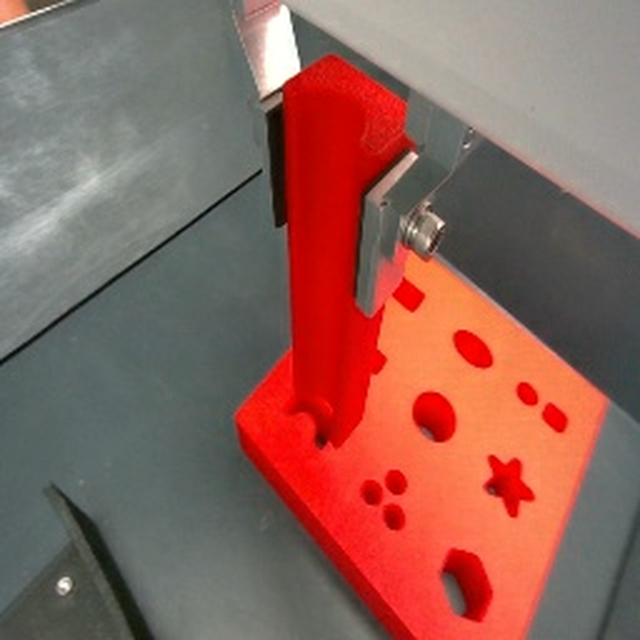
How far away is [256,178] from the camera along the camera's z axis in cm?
52.7

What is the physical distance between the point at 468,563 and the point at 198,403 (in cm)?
25.3

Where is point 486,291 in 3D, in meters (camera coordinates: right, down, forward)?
(0.202, -0.025, 0.452)

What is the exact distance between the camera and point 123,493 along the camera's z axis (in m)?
0.333

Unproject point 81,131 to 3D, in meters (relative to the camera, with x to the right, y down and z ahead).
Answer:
(-0.249, -0.153, 0.416)

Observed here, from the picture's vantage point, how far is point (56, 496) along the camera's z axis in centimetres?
26.2

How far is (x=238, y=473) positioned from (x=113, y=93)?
344 mm

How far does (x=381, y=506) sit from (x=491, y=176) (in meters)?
0.284

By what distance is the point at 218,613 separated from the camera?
296 millimetres

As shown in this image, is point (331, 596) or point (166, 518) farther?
point (166, 518)

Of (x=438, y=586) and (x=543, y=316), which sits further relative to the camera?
(x=543, y=316)

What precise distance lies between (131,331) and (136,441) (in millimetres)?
96

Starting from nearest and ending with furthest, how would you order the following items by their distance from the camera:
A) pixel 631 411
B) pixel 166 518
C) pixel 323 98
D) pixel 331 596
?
pixel 323 98 < pixel 331 596 < pixel 166 518 < pixel 631 411

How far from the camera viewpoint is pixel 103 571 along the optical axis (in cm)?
25.8

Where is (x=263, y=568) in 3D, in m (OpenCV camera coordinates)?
(-0.039, 0.150, 0.312)

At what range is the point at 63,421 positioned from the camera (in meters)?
0.359

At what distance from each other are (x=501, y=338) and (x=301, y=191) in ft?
0.931

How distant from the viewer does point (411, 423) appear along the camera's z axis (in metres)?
0.320

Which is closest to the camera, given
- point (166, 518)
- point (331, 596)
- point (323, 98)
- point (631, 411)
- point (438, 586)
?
point (323, 98)

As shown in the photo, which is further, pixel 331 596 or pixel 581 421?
pixel 581 421

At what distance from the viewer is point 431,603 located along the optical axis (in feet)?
0.857

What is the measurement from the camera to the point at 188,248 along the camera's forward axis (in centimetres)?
46.4

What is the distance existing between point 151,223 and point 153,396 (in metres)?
0.162
